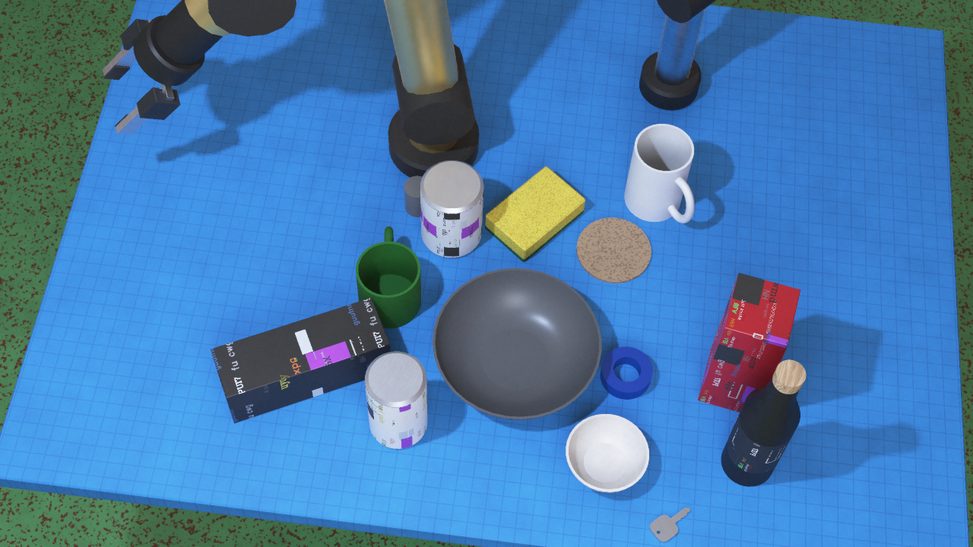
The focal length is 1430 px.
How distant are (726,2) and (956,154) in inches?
23.10

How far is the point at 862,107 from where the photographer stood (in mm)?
1869

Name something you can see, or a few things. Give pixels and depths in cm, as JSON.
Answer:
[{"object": "coaster", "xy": [613, 250], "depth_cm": 174.6}, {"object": "sponge", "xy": [534, 213], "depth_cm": 173.7}]

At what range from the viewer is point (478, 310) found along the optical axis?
1.684 m

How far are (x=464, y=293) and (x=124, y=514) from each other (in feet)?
3.570

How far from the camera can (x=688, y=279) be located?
5.685ft

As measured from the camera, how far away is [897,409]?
1655 mm

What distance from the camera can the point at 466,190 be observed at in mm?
1657

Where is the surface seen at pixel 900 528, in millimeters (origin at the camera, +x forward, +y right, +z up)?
(1583, 459, -283)

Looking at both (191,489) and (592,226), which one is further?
(592,226)

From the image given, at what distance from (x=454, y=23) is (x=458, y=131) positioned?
26.3cm

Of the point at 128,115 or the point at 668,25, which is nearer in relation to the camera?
the point at 128,115

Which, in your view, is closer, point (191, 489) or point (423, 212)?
point (191, 489)

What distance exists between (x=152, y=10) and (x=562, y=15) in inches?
21.67

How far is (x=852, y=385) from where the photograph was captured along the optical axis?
166.9 centimetres

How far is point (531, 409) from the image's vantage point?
1.623 meters

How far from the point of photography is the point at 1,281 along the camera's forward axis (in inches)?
106.44

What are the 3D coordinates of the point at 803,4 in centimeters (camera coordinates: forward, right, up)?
(309.7, 68.8, 58.4)
